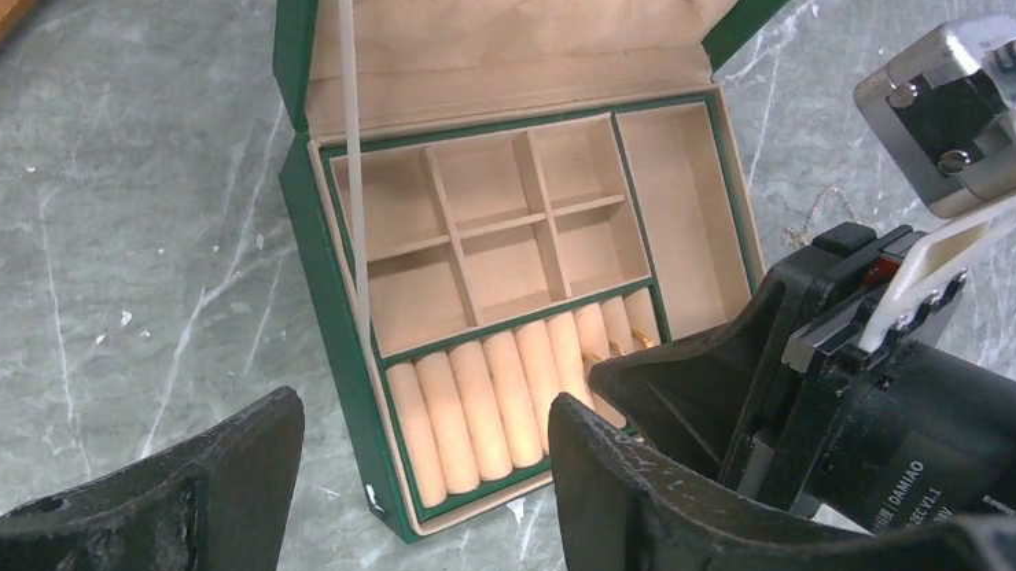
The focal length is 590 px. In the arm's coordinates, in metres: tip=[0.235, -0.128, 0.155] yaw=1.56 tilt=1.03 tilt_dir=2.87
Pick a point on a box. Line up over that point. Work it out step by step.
Box: at (558, 254)
Where the gripper would land: (313, 391)
Offset right in the image ≈ 0.101 m
Offset up in the image ≈ 0.066 m
Image right, in the arm's axes = (cos(yaw), sin(yaw)) = (cos(1.56), sin(1.56)) = (0.011, 1.000)
Image up, in the arm's axes = (-sin(yaw), cos(yaw)) = (-1.000, 0.011)
Move = offset right × image right + offset up × image up = 0.101 × (0.011, 1.000) + 0.066 × (-1.000, 0.011) = (-0.065, 0.102) m
New position = tip + move = (0.235, -0.128) + (-0.065, 0.102) = (0.170, -0.026) m
Length of the move = √((-0.065)² + 0.102²) = 0.121 m
Lined up before the move (within 0.02 m)? 0.121 ≥ 0.02, so no
